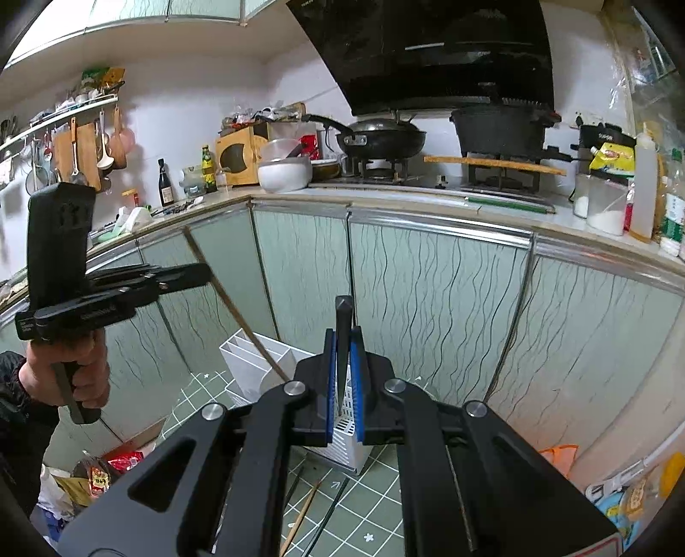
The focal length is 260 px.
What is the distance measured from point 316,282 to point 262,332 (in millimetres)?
451

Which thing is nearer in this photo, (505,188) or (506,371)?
(506,371)

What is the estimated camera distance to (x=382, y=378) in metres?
0.089

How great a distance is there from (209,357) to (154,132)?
3.694 feet

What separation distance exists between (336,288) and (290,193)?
1.078ft

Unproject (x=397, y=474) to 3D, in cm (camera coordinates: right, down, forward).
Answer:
(9.2, 31.6, 31.9)

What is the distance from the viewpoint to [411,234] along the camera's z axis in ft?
1.866

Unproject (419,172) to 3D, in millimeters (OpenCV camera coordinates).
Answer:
(346, -439, 1041)

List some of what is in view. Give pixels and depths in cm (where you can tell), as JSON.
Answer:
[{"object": "green checked table", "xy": [368, 510]}, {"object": "white utensil holder", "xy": [252, 364], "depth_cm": 33.4}, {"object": "black chopstick", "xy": [342, 333], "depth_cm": 11.3}]

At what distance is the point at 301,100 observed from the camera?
4.162 ft

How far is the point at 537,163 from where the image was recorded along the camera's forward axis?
501 mm

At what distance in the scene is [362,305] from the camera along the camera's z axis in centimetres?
75.6

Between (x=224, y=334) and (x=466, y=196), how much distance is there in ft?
3.129

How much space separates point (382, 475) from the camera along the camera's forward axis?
32.3 cm

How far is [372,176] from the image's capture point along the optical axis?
87.1cm

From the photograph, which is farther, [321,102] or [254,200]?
[321,102]

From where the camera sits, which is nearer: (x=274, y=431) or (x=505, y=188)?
(x=274, y=431)

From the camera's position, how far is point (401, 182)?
2.363 ft
